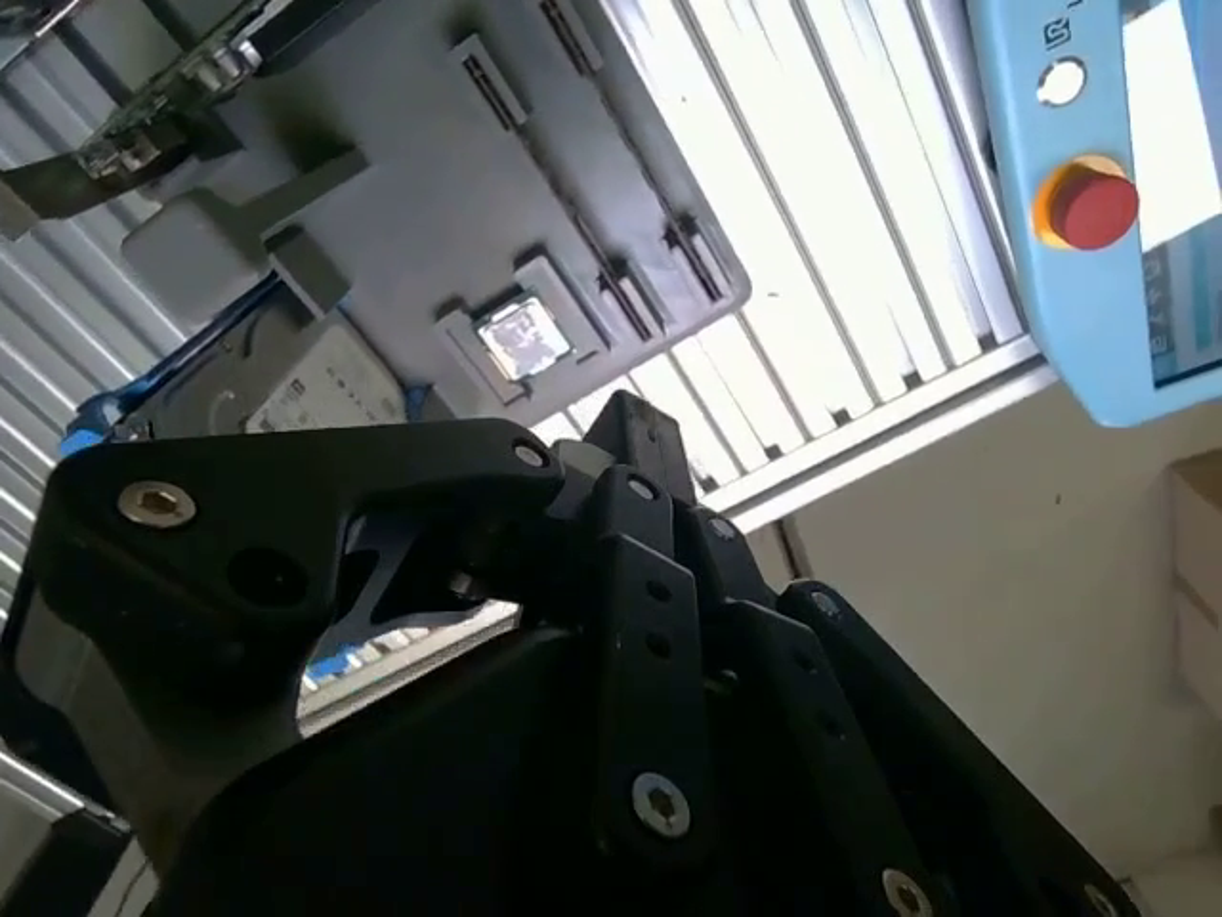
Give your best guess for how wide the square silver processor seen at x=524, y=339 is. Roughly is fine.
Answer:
approximately 36 millimetres
